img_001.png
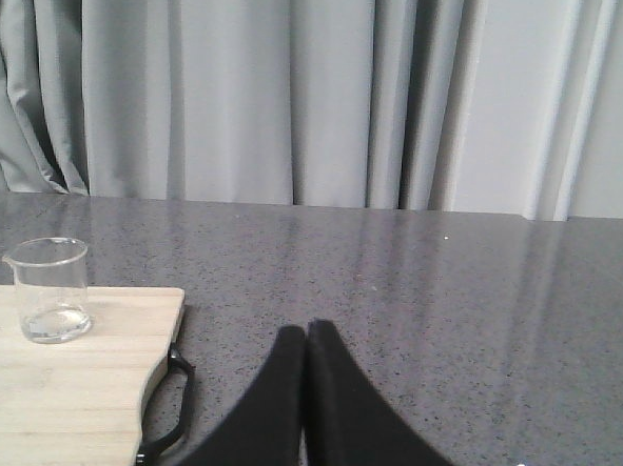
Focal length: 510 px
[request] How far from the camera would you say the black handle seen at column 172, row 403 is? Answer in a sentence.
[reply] The black handle seen at column 172, row 403 sits 0.337 metres from the camera.
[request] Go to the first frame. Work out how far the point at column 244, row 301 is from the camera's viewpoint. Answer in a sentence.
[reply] The point at column 244, row 301 appears at a camera distance of 0.473 metres.
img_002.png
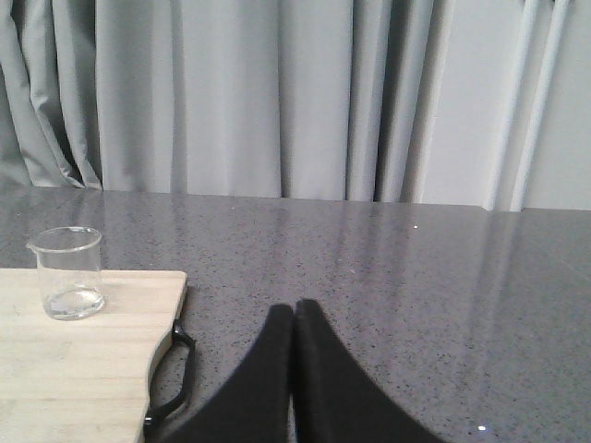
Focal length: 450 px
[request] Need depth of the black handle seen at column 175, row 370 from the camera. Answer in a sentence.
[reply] The depth of the black handle seen at column 175, row 370 is 0.336 metres.
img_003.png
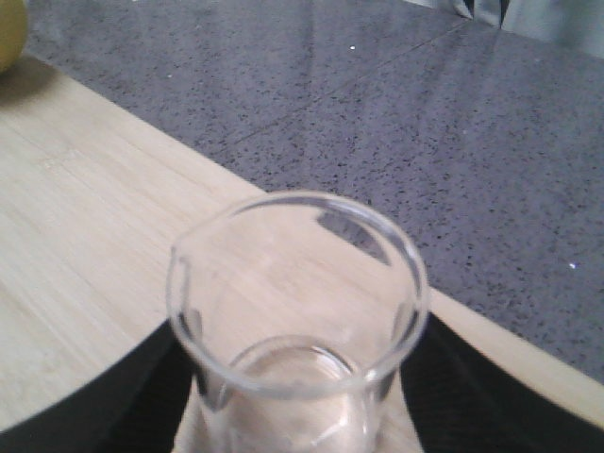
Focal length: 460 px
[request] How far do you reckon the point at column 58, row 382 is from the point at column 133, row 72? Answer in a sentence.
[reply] The point at column 58, row 382 and the point at column 133, row 72 are 0.247 metres apart.
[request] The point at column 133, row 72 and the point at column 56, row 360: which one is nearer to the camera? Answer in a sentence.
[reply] Of the point at column 56, row 360 and the point at column 133, row 72, the one nearer the lens is the point at column 56, row 360.
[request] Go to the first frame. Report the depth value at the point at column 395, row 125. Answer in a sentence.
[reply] The distance between the camera and the point at column 395, row 125 comes out to 0.742 metres.
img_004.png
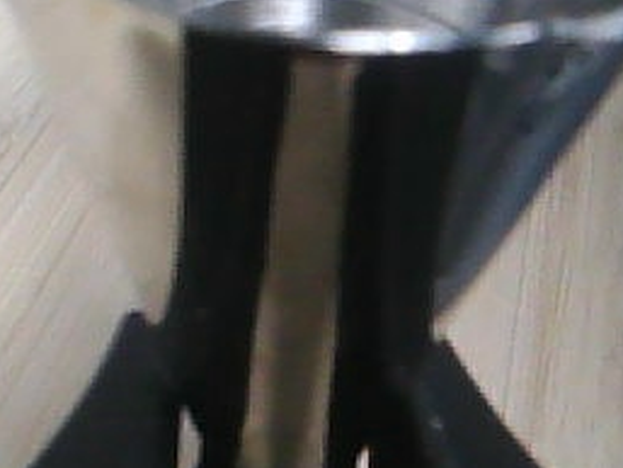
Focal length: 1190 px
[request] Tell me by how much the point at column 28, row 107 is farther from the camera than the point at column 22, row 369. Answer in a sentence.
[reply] With the point at column 22, row 369 set to zero depth, the point at column 28, row 107 sits at 0.042 metres.
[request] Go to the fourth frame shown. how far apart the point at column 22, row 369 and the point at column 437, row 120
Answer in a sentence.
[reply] As the crow flies, the point at column 22, row 369 to the point at column 437, row 120 is 0.132 metres.
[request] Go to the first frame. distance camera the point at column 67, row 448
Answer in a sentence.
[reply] The camera is separated from the point at column 67, row 448 by 0.272 metres.
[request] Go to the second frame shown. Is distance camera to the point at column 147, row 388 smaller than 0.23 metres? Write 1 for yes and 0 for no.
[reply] 0
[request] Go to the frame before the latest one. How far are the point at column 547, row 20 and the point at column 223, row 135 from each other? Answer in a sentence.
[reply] The segment joining the point at column 547, row 20 and the point at column 223, row 135 has a length of 0.309 metres.
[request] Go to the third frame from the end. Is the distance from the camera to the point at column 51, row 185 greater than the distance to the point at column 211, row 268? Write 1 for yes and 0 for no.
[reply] 1
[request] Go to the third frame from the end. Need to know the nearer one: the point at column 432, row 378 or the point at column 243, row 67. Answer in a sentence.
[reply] Between the point at column 432, row 378 and the point at column 243, row 67, the one that comes first in depth is the point at column 432, row 378.
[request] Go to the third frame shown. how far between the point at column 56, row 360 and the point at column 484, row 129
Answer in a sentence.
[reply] From the point at column 56, row 360 to the point at column 484, row 129 it is 0.254 metres.
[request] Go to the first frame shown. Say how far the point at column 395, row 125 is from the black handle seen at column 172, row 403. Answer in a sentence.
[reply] The point at column 395, row 125 and the black handle seen at column 172, row 403 sit about 0.528 metres from each other.
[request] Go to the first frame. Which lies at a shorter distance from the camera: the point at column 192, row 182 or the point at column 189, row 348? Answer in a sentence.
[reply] Measured from the camera, the closer of the point at column 192, row 182 and the point at column 189, row 348 is the point at column 189, row 348.
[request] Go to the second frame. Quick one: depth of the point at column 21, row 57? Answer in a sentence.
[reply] Seen from the camera, the point at column 21, row 57 lies at a depth of 0.662 metres.
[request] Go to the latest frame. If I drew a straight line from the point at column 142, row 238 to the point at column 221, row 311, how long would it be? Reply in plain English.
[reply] Straight-line distance, the point at column 142, row 238 to the point at column 221, row 311: 0.008 metres.
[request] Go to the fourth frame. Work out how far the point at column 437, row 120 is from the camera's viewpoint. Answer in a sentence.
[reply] Looking through the camera, the point at column 437, row 120 is about 0.070 metres away.
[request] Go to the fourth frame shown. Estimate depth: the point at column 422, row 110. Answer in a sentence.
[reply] The camera sees the point at column 422, row 110 at a depth of 0.069 metres.
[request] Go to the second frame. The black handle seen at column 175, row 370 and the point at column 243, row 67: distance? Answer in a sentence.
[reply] The actual distance between the black handle seen at column 175, row 370 and the point at column 243, row 67 is close to 0.498 metres.
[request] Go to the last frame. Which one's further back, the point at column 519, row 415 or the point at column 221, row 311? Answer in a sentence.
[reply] When the point at column 519, row 415 and the point at column 221, row 311 are compared by camera distance, the farther is the point at column 519, row 415.
